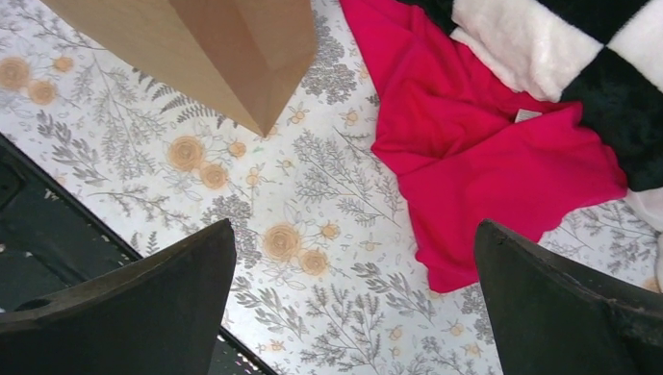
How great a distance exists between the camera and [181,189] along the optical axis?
18.62 inches

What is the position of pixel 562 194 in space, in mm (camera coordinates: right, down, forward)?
(243, 8, 422)

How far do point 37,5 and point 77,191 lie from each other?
0.22 m

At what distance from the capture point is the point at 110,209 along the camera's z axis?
470mm

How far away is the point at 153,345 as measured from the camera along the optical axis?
9.3 cm

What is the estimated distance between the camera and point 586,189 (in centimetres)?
41.9

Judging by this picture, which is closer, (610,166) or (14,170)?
(610,166)

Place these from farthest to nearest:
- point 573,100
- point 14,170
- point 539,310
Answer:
point 14,170 → point 573,100 → point 539,310

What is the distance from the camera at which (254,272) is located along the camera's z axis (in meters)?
0.47

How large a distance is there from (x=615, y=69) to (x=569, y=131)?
7.7 centimetres

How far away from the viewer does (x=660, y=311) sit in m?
0.07

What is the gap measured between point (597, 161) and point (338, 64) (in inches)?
12.01

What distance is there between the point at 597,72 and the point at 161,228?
18.61 inches

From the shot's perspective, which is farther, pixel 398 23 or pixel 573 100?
pixel 398 23

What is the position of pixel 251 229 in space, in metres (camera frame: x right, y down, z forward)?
(-0.088, 0.046, 0.469)

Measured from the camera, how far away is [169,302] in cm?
10.0

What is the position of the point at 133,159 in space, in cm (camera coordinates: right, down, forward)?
(-22.0, -3.2, 47.6)

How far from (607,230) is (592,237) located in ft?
0.07

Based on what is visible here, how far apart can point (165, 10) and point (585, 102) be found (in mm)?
393

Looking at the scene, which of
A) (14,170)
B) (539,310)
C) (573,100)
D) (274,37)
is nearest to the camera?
(539,310)

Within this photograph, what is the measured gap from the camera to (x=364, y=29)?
1.585 ft

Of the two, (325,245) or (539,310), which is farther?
(325,245)

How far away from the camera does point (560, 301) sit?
0.276ft
